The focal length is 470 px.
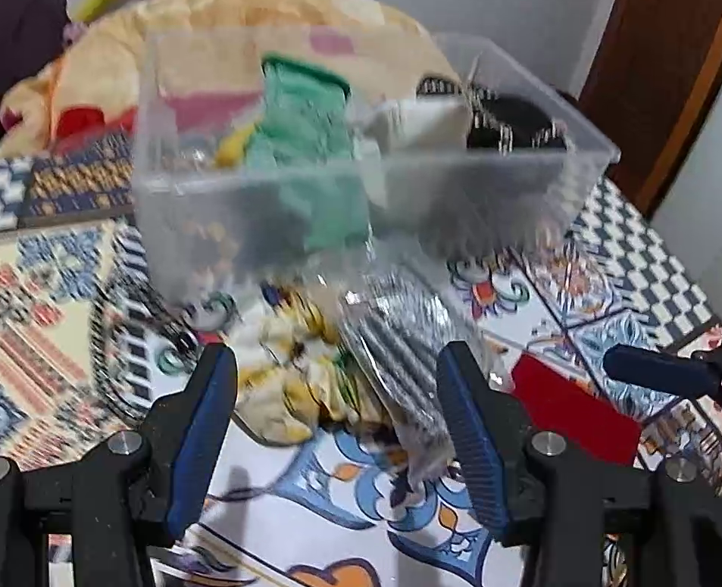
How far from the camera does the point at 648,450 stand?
19.6 cm

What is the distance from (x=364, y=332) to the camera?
0.17m

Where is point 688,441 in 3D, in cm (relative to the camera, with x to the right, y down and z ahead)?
(18.1, 8.8, 20.2)

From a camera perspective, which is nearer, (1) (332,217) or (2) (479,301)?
(1) (332,217)

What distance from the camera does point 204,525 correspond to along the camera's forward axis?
151mm

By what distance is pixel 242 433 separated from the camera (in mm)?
178

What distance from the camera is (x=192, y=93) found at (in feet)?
0.91

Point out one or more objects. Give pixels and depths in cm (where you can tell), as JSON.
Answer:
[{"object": "black hat", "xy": [517, 120], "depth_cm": 23.8}, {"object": "clear plastic bin", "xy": [360, 194]}]

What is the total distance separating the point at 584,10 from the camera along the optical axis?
181.5 cm

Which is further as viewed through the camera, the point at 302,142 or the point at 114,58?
the point at 114,58

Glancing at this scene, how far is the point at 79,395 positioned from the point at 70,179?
15.6 cm

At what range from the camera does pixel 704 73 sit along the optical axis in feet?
3.19

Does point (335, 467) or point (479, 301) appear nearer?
point (335, 467)

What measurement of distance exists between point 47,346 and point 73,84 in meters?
0.56

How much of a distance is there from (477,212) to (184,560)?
0.677 feet

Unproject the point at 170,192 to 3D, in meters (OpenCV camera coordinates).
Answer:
(-0.068, -0.035, 0.152)

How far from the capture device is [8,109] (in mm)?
492

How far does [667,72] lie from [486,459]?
2.27m
